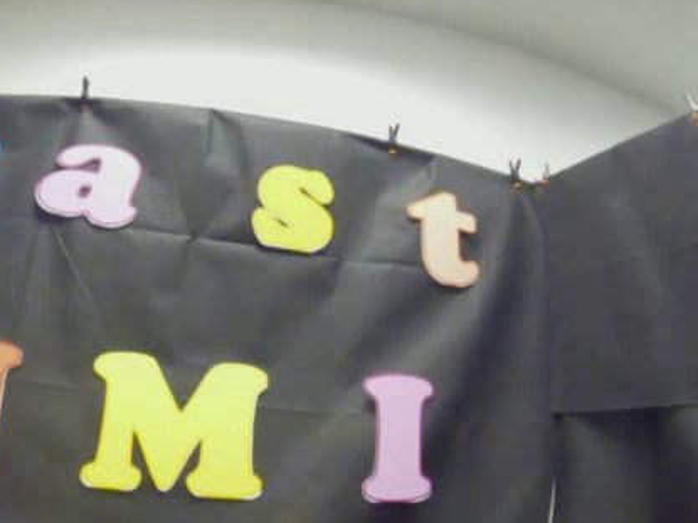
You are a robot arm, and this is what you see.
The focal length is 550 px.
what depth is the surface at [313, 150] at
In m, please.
1.39 m
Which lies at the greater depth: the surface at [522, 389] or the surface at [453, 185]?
the surface at [453, 185]
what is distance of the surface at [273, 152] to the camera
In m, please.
1.33 m
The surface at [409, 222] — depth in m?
1.39 m
